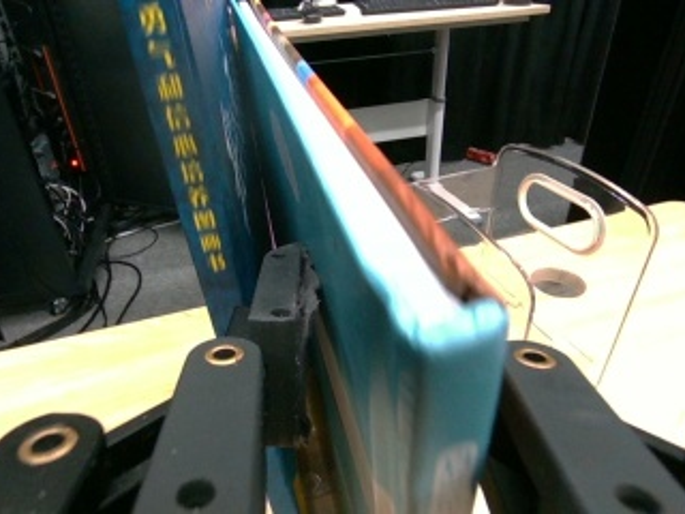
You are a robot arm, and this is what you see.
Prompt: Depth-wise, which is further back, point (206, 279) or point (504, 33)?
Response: point (504, 33)

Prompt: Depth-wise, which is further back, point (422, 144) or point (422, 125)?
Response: point (422, 144)

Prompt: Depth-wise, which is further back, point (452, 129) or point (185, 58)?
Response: point (452, 129)

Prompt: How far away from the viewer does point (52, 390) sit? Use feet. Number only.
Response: 1.2

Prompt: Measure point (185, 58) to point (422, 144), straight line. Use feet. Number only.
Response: 7.5

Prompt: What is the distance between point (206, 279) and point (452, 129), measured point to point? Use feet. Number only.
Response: 7.7

